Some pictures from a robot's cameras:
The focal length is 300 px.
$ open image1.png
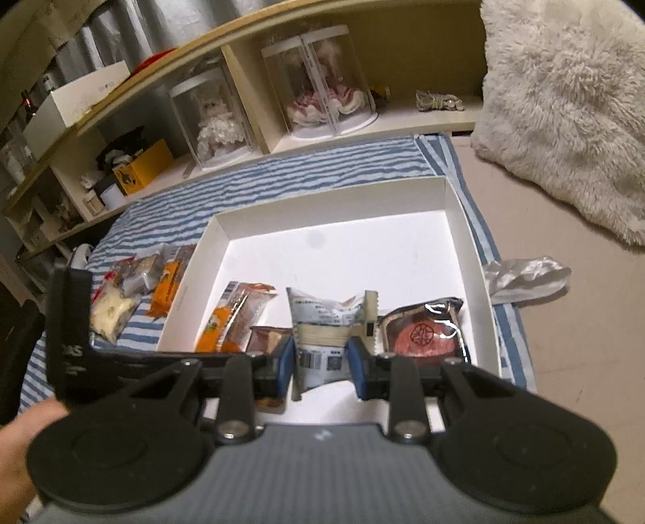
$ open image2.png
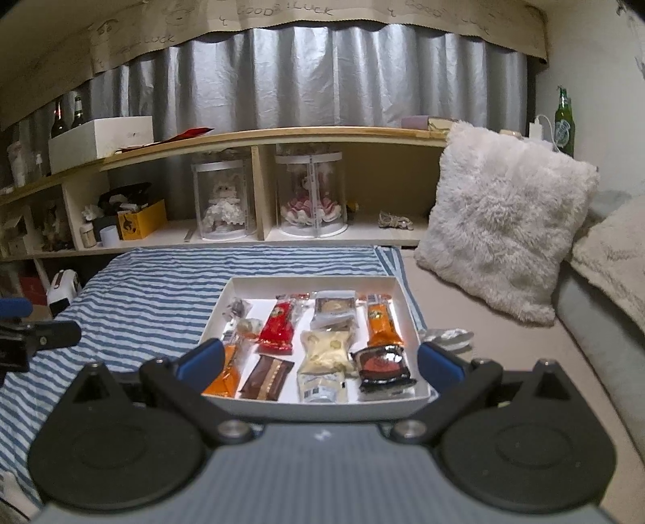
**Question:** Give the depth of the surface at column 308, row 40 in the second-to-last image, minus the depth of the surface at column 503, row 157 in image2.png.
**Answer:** -0.083 metres

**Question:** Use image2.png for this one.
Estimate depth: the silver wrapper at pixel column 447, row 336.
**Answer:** About 0.482 metres

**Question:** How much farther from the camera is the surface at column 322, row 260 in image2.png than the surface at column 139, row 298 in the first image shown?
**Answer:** 0.305 metres

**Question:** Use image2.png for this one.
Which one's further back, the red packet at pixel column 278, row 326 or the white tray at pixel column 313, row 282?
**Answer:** The white tray

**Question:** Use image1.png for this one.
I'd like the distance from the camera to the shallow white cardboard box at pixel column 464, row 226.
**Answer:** About 0.279 metres

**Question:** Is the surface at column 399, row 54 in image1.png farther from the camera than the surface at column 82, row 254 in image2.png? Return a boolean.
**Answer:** False

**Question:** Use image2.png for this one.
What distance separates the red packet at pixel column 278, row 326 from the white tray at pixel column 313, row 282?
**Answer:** About 0.127 metres

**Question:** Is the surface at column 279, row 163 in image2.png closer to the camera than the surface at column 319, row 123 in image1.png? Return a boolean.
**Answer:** False

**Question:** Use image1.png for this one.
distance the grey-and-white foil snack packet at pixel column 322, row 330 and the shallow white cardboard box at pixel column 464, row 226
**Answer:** About 0.217 metres

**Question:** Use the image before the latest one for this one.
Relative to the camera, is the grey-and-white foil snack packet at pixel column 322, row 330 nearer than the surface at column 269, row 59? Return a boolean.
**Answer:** True

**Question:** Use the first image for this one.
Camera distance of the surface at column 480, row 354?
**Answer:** About 0.222 metres

